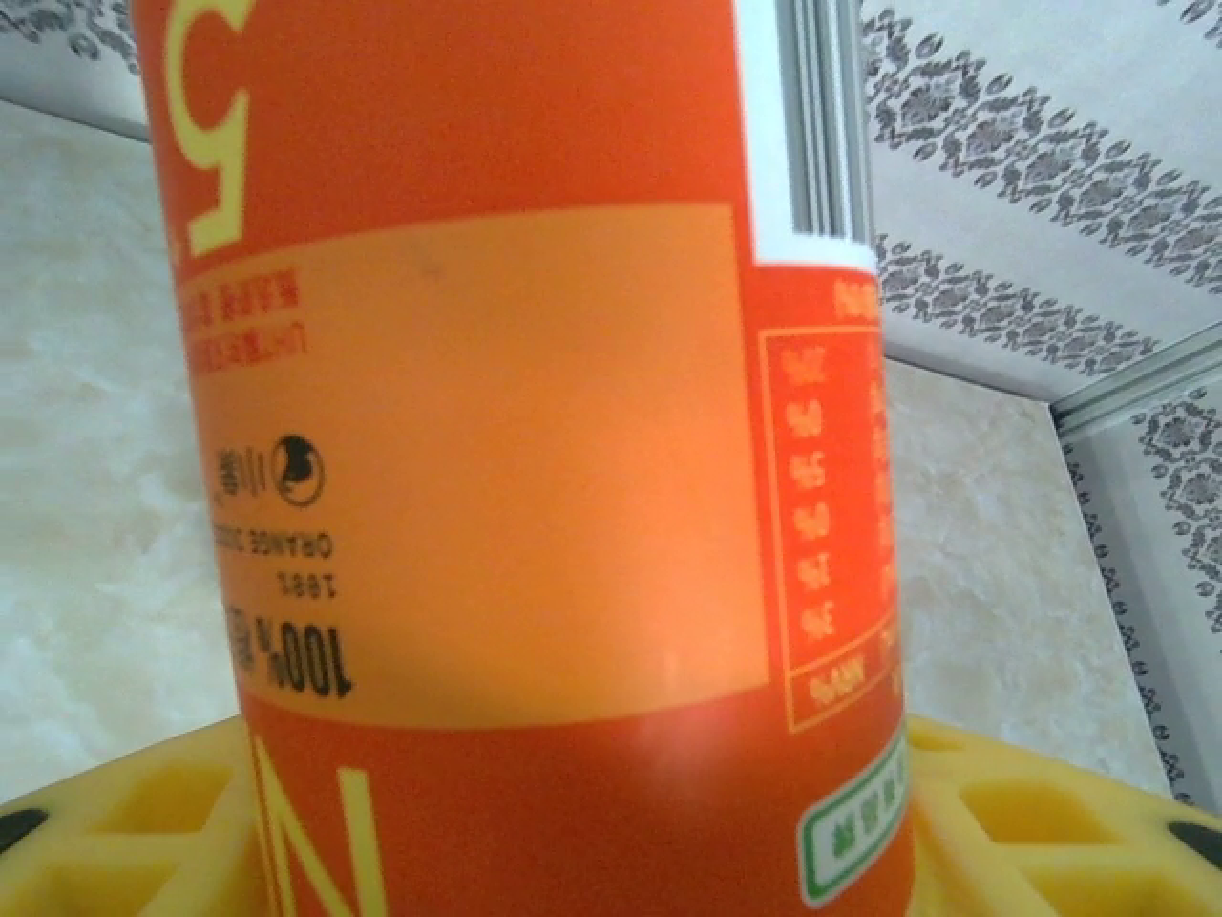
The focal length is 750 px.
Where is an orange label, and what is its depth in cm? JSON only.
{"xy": [541, 405], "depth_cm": 5.1}
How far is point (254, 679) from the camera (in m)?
0.061
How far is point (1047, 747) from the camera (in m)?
0.576
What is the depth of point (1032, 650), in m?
0.613
